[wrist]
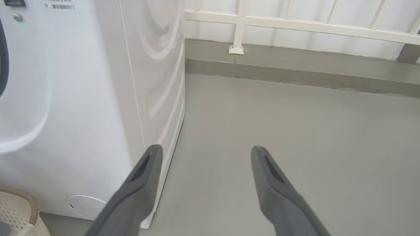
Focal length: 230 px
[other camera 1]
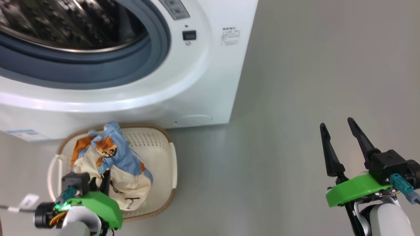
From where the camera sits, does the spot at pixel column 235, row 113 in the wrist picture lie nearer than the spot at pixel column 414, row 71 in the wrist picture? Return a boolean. true
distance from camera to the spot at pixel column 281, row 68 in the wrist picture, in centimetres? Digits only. 94.1
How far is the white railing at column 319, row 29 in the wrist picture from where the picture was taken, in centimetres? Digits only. 92.4
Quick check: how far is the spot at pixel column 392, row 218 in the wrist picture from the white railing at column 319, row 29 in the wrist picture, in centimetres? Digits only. 71.9
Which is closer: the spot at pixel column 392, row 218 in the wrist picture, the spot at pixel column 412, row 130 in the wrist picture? spot at pixel column 392, row 218 in the wrist picture
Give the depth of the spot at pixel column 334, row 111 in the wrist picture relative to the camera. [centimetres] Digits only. 84.4
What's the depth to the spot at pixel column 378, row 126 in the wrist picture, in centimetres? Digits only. 79.8
